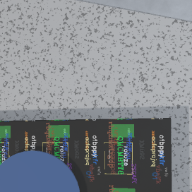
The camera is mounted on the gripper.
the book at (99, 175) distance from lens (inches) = 9.1
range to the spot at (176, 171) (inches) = 9.6
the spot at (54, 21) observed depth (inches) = 10.1
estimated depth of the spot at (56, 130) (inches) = 9.2
